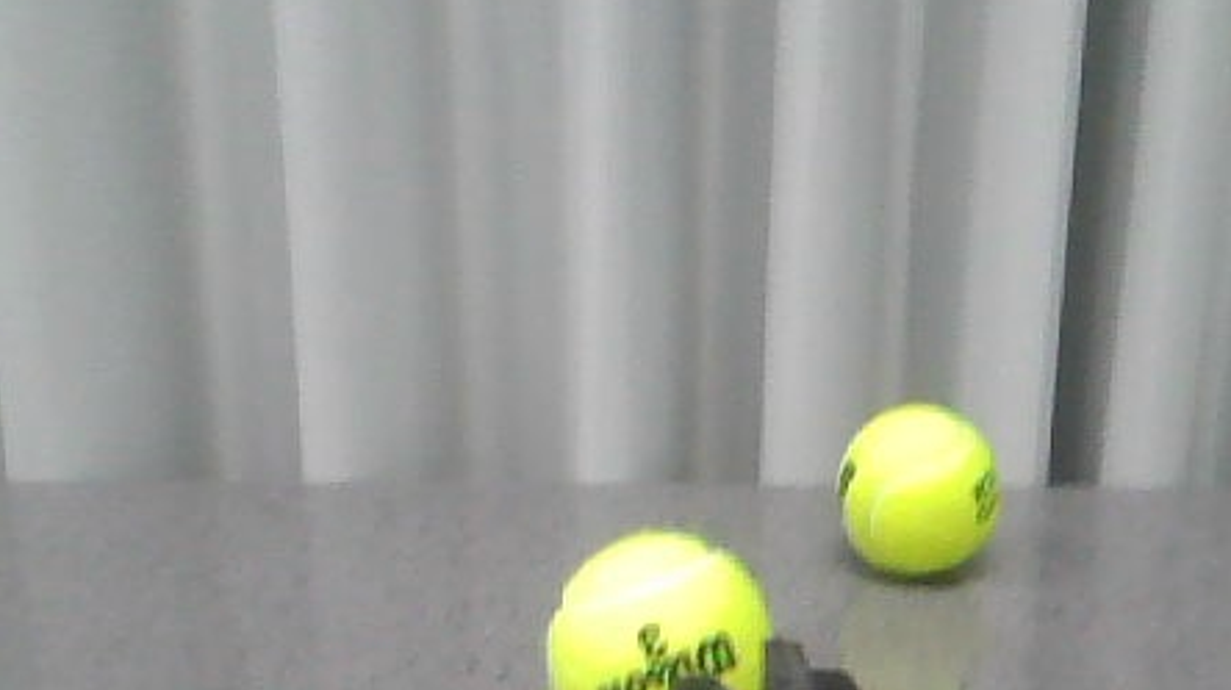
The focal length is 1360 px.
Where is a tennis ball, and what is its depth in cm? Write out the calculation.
Pixel: (661, 611)
Opposite edges: (550, 678), (761, 594)
Apparent span = sqrt((761 - 550)^2 + (678 - 594)^2) = 227 px
Physical span: about 6.7 cm
Depth = focal length * physical span / apparent span = 1360 * 6.7 / 227 = 40.1 cm
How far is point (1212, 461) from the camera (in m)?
0.713
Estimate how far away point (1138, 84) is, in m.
0.654
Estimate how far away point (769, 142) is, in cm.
65.1
